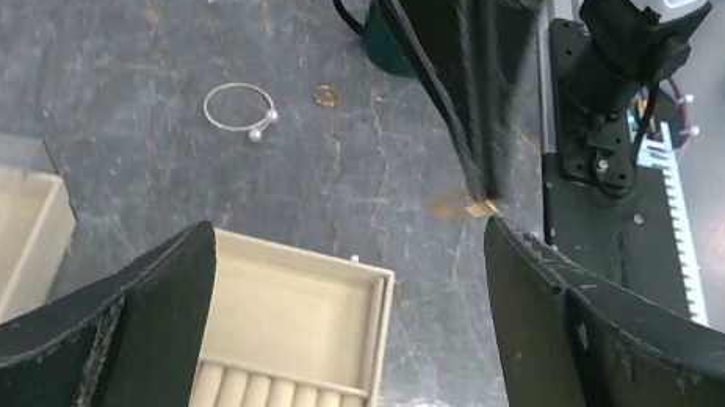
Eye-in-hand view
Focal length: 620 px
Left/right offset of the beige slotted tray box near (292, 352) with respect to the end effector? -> 1.6 in left
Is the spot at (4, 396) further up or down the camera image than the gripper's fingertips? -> down
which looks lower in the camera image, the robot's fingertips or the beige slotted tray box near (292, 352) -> the beige slotted tray box near (292, 352)
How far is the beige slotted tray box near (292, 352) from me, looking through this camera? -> roughly 16.1 in
